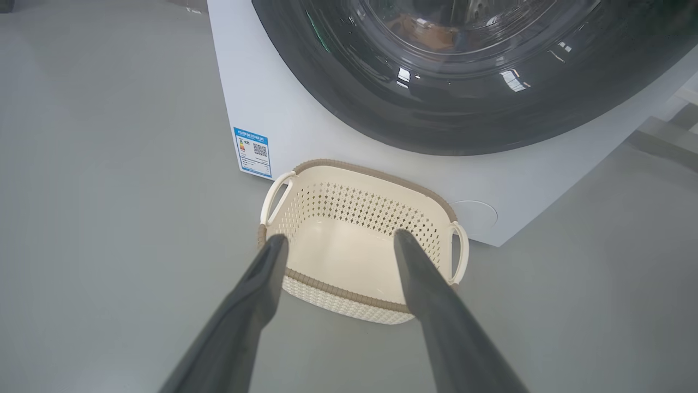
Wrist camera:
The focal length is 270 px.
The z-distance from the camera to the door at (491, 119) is 0.314 meters.
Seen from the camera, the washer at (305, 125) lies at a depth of 0.425 meters.
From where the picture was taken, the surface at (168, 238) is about 0.453 meters away.
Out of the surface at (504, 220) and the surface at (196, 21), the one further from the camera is the surface at (196, 21).
